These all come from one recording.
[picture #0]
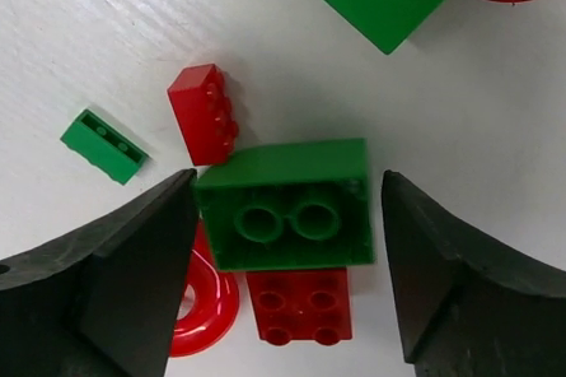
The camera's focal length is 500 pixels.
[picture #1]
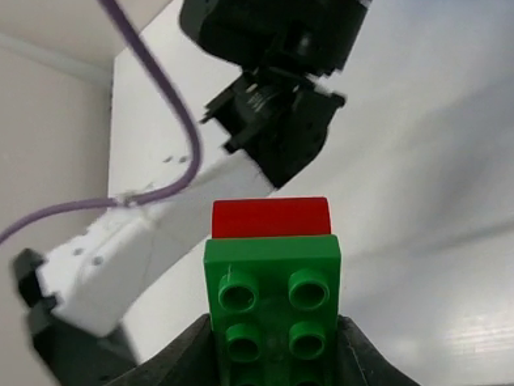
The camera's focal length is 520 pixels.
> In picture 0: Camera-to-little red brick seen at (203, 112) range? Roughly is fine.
It's about 13 cm away.
